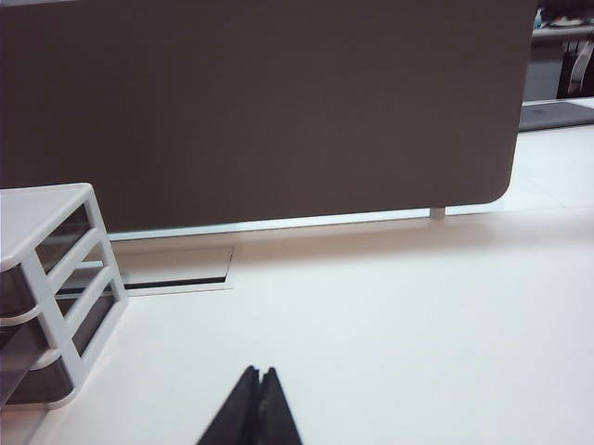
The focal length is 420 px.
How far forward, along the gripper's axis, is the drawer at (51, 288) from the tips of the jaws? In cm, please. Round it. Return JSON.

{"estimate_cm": 22}

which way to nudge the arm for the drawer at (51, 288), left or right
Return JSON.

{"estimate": "left"}

